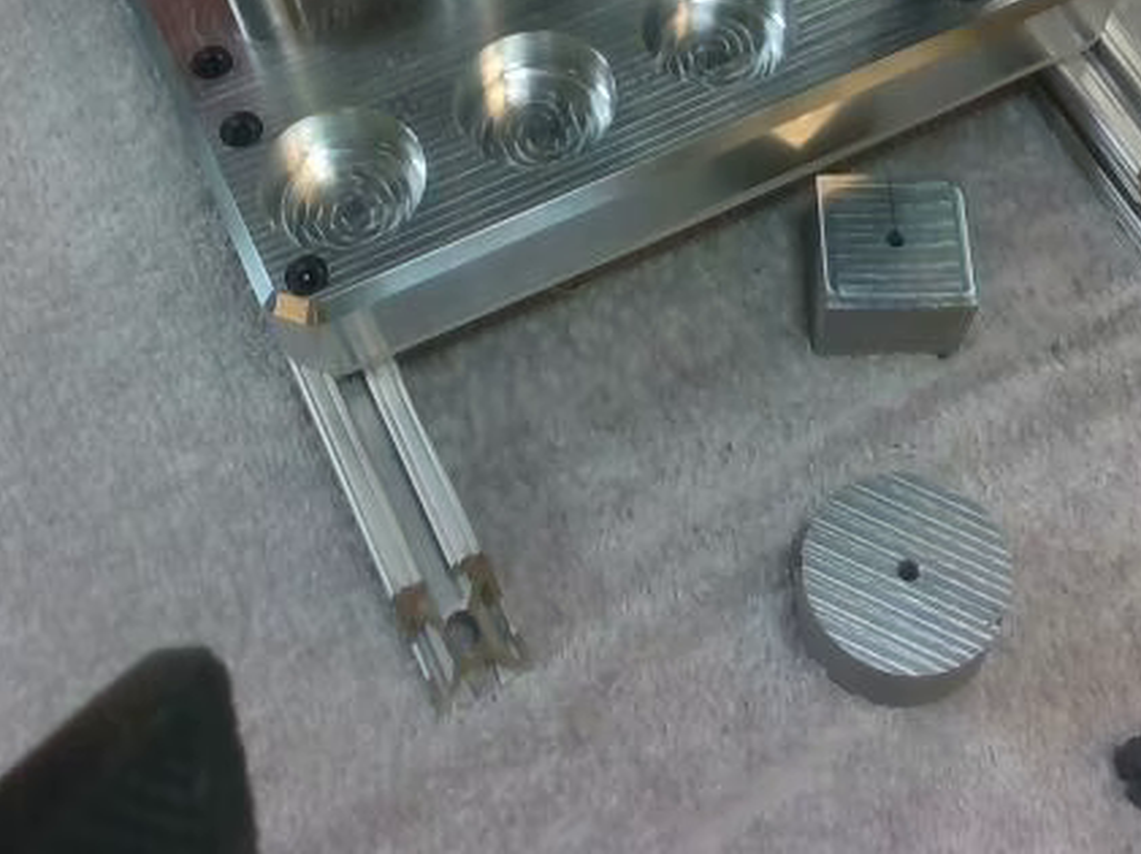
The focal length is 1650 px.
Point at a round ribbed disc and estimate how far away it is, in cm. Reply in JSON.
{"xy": [901, 557], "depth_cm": 38.6}
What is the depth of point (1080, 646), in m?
0.405
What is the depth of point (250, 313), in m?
0.448
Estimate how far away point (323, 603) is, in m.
0.410
